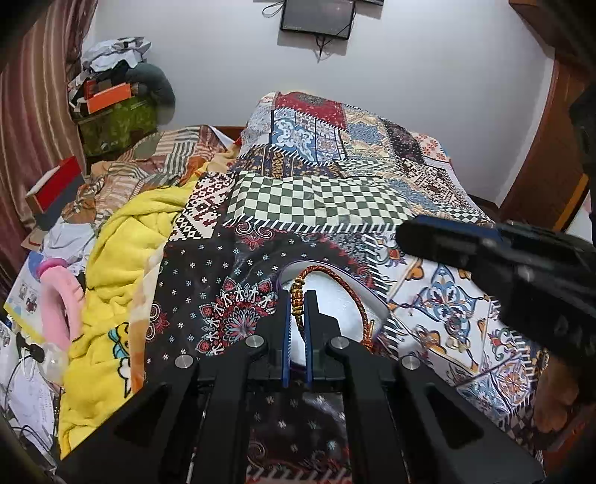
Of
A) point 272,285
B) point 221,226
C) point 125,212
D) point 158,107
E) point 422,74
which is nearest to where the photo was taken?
point 272,285

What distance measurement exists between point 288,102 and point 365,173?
15.01 inches

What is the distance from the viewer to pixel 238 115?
1350 millimetres

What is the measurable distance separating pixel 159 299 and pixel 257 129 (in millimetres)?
499

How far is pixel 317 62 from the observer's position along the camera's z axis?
3.558 feet

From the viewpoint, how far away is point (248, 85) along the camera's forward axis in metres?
1.19

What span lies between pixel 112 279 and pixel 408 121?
68.75 inches

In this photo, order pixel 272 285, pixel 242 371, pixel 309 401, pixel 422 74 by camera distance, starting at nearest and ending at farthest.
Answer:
1. pixel 242 371
2. pixel 309 401
3. pixel 272 285
4. pixel 422 74

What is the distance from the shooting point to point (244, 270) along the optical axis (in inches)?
8.82

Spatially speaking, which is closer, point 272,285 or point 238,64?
point 272,285

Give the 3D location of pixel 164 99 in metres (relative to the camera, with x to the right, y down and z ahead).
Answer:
(-0.902, -0.939, 1.116)

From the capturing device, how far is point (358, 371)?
0.06m

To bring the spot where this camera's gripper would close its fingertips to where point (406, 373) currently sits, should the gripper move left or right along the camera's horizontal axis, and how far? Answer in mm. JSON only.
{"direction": "right", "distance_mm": 35}

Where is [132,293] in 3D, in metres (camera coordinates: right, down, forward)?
(-0.228, 0.073, 0.246)

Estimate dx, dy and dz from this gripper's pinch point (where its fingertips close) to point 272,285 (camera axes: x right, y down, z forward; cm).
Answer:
(-2.6, 1.0, 9.0)

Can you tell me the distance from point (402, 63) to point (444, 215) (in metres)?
1.35

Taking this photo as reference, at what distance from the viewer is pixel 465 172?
1559 mm

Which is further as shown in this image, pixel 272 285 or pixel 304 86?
pixel 304 86

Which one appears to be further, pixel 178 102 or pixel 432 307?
pixel 178 102

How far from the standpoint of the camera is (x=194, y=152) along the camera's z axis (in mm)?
787

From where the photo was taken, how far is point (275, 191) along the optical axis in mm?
300

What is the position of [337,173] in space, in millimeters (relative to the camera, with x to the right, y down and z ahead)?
(81, -142, 467)

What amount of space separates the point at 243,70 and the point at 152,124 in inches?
28.44

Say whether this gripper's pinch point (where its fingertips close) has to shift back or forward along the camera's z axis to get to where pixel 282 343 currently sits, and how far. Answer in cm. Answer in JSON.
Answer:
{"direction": "back", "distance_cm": 4.9}

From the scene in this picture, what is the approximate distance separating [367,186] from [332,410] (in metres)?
0.31

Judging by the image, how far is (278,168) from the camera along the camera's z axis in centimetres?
45.7

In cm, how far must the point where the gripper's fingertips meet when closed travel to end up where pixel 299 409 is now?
9.3
